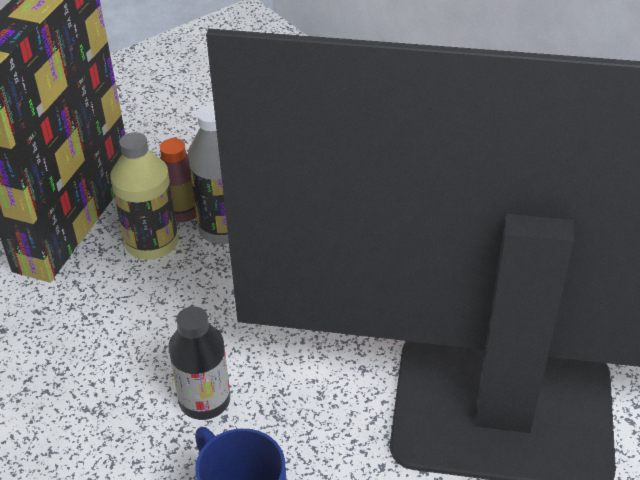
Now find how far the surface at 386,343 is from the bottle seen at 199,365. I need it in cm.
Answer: 23.0 cm
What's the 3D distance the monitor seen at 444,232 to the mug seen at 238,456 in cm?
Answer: 28.9 cm
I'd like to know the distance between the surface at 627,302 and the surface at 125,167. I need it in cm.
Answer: 55.7 cm
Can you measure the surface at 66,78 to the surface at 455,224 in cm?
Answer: 49.1 cm
